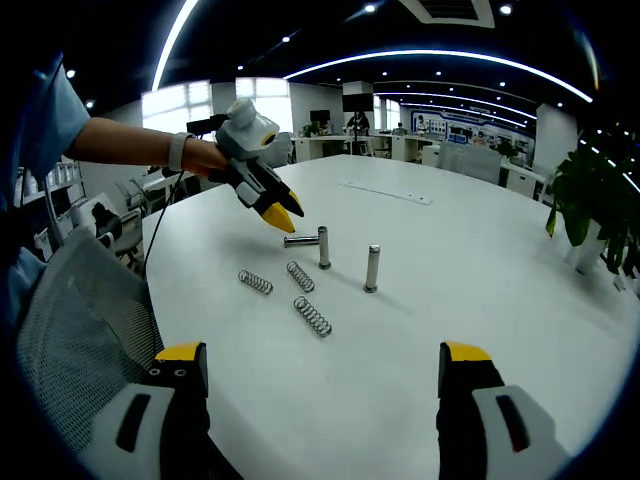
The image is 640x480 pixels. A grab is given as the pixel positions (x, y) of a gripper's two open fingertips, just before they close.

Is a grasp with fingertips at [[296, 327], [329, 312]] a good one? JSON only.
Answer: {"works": true}

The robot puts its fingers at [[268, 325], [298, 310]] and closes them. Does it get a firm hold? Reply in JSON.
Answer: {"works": false, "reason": "finger_hits_object"}

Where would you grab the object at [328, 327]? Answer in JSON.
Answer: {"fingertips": [[296, 325], [325, 309]]}

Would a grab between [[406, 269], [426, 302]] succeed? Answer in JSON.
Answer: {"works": false, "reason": "misses"}

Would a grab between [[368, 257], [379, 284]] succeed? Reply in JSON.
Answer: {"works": true}

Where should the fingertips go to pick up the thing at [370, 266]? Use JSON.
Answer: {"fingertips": [[354, 274], [389, 266]]}

